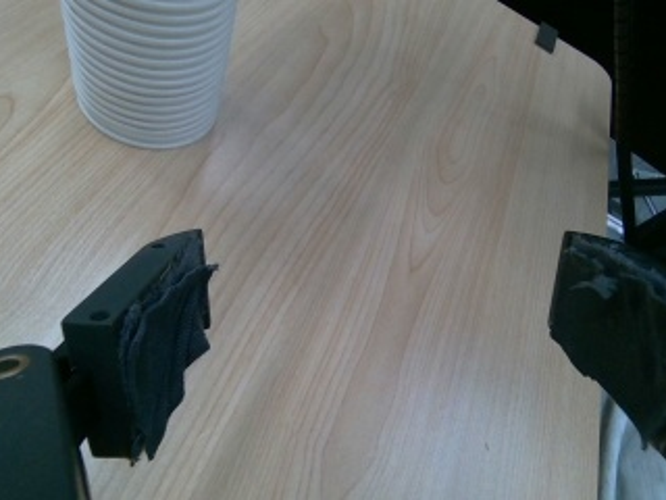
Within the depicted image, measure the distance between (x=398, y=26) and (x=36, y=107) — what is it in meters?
0.272

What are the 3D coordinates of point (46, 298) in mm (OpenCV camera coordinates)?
(-116, 20, 183)

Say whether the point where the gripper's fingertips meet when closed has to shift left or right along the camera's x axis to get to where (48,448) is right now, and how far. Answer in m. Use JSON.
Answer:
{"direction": "left", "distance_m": 0.041}

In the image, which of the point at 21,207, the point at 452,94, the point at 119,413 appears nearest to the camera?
the point at 119,413

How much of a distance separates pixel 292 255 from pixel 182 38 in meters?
0.108

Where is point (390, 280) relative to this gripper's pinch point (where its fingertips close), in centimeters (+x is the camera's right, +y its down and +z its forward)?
(2.1, 0.9, 12.9)

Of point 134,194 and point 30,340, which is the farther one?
point 134,194

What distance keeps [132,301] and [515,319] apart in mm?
233

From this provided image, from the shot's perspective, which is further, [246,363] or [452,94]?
[452,94]

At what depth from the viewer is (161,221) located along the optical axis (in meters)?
0.216

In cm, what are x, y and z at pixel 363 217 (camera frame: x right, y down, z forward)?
(1.7, -1.8, 25.7)

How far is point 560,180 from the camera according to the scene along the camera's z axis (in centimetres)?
33.8

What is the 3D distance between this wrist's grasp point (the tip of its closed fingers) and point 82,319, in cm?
6.7

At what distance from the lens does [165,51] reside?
0.617ft

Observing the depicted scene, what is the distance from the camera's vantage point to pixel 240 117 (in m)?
0.264

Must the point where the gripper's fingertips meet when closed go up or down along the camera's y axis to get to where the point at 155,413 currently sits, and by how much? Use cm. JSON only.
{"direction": "down", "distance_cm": 2.0}

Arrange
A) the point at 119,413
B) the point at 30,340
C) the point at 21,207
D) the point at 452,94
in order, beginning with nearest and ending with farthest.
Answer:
the point at 119,413 < the point at 30,340 < the point at 21,207 < the point at 452,94

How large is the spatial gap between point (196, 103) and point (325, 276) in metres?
0.106

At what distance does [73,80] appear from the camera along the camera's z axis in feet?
0.718

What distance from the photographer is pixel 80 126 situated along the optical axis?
227 millimetres

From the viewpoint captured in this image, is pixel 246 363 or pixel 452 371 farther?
pixel 452 371

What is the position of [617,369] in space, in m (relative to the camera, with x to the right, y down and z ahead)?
(0.053, 0.022, 0.083)

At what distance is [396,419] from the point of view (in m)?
0.205

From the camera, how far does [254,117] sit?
0.878 ft

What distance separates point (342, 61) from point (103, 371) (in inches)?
11.81

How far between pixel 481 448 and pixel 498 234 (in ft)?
0.434

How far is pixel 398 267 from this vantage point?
24.8cm
